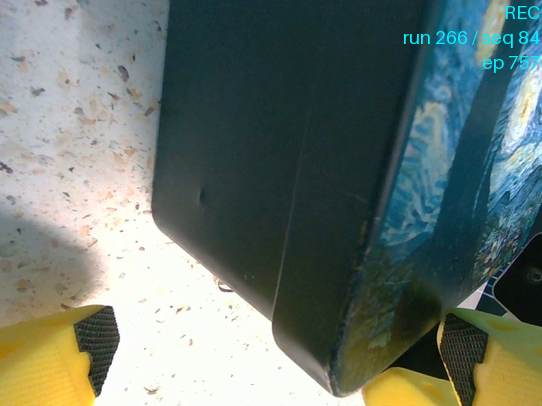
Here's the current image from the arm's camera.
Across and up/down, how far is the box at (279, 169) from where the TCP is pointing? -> 1 millimetre to the right / 50 millimetres up.
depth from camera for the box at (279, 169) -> About 61 millimetres.
